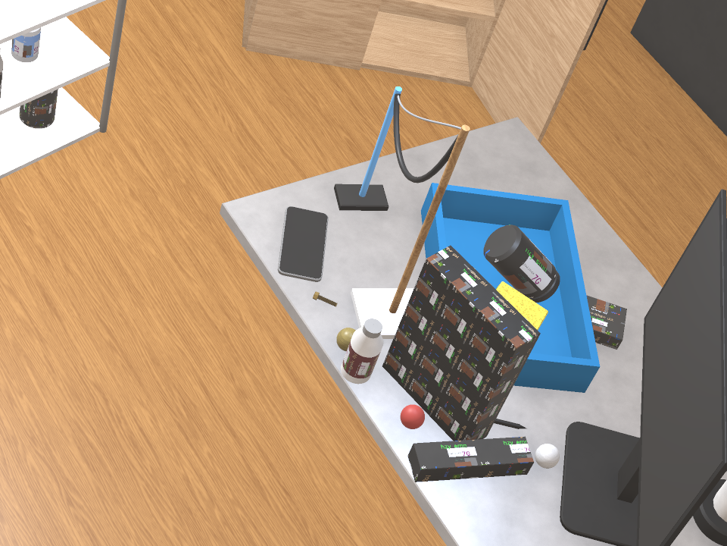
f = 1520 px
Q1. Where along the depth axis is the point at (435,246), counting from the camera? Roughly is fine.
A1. 2.7 meters

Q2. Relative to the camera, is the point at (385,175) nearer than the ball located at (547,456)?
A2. No

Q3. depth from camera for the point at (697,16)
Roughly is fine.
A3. 4.1 meters

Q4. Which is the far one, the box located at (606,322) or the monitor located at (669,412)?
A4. The box

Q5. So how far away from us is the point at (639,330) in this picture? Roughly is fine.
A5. 2.7 meters

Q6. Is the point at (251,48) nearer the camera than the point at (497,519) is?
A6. No

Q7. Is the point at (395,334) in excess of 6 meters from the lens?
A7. No

